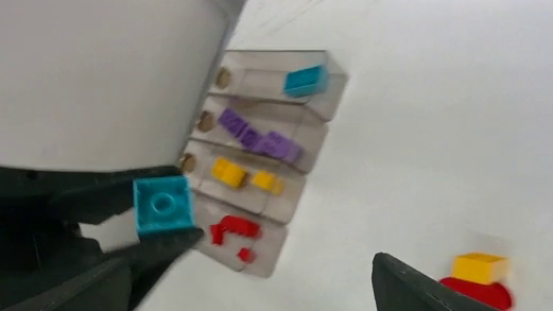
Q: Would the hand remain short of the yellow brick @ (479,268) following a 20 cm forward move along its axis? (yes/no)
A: No
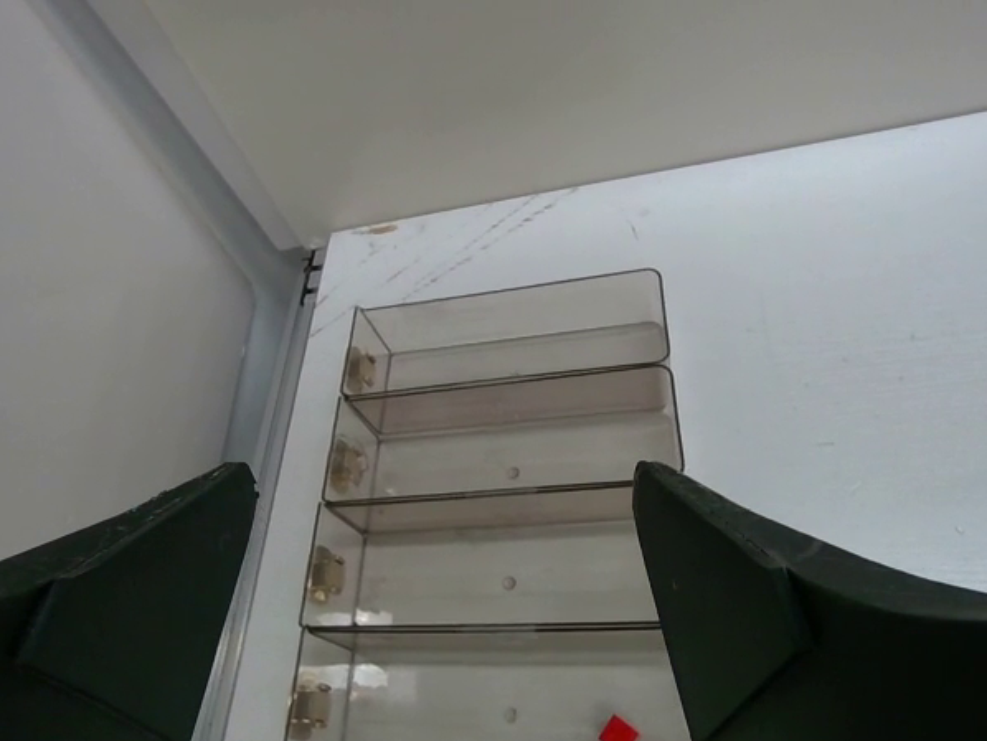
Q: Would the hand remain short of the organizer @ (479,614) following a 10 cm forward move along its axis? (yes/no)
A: No
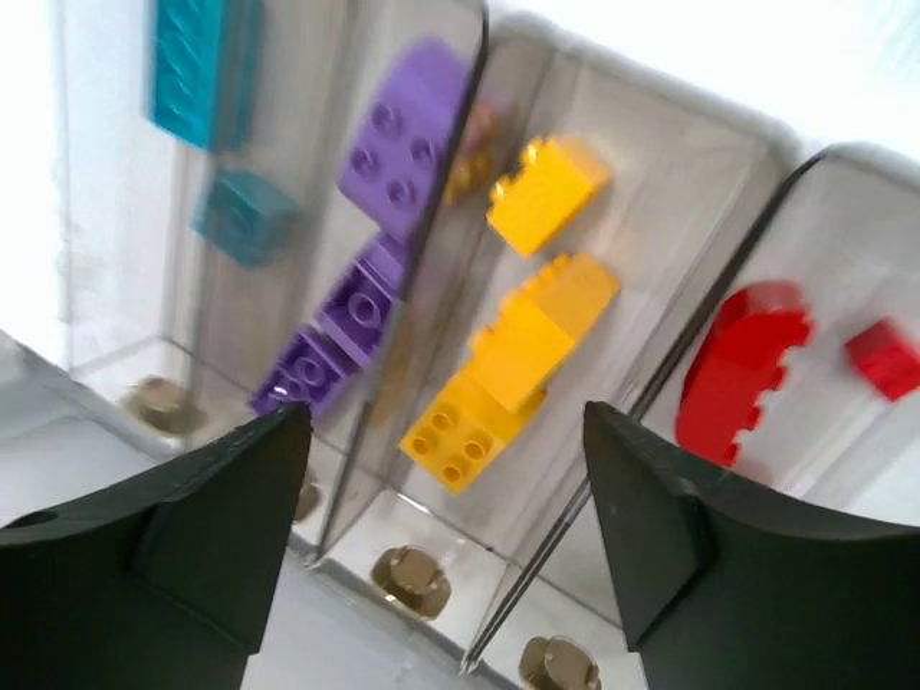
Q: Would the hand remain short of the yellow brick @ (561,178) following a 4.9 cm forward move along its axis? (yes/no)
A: Yes
